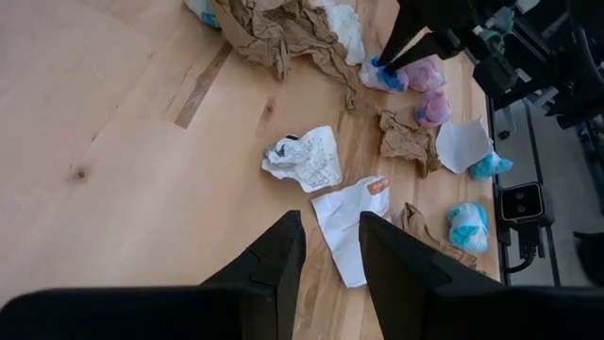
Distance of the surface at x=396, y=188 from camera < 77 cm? Yes.
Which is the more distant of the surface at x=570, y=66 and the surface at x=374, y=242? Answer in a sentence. From the camera's viewpoint, the farther of the surface at x=570, y=66 and the surface at x=374, y=242 is the surface at x=570, y=66.
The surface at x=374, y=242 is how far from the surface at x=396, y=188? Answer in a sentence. The estimated distance from the surface at x=374, y=242 to the surface at x=396, y=188 is 23.5 cm.
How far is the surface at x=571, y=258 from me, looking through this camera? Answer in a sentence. The surface at x=571, y=258 appears at a camera distance of 220.9 cm.
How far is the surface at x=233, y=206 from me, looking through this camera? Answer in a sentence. The depth of the surface at x=233, y=206 is 21.9 cm.
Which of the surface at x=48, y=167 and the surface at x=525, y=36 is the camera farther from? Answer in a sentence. Of the surface at x=48, y=167 and the surface at x=525, y=36, the one with the larger depth is the surface at x=525, y=36.
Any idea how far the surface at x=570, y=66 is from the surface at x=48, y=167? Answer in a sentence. The vector from the surface at x=570, y=66 to the surface at x=48, y=167 has a length of 90.3 cm.
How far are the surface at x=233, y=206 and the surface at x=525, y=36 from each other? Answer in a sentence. From the surface at x=233, y=206 to the surface at x=525, y=36 it is 72.9 cm.
